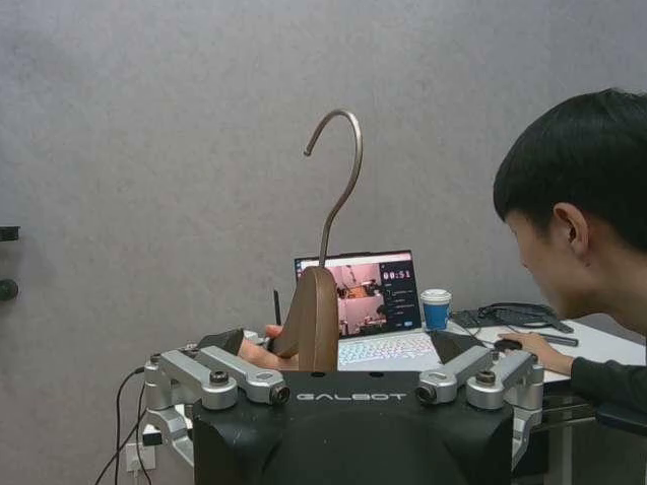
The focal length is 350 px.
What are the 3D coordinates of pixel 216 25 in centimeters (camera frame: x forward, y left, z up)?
(99.6, 31.1, 63.4)

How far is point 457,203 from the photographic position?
1.204m

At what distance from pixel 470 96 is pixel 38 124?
4.307ft

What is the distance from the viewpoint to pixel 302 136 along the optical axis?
1.071 m

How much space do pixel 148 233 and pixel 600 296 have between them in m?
1.014

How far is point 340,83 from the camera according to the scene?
1089 millimetres

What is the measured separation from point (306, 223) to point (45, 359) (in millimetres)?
828

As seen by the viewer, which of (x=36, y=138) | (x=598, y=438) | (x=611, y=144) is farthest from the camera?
(x=598, y=438)

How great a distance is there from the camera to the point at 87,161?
3.140 feet

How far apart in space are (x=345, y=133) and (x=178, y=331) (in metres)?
0.785

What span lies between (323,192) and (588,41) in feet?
3.105

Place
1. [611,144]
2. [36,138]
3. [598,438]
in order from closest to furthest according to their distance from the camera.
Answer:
[611,144], [36,138], [598,438]

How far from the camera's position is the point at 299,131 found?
107.0 cm

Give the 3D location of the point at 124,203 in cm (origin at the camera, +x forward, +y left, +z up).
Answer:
(98.3, 56.2, 11.1)

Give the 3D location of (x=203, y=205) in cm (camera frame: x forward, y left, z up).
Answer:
(102.2, 35.0, 10.9)

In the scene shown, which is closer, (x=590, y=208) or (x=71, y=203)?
(x=590, y=208)

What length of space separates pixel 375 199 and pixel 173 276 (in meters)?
0.661

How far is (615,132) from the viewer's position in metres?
0.314

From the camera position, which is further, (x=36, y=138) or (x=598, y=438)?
(x=598, y=438)

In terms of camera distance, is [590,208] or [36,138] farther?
[36,138]

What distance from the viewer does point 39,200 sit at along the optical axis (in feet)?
3.098

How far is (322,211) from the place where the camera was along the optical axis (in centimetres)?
109.2

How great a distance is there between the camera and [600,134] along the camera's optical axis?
320 mm
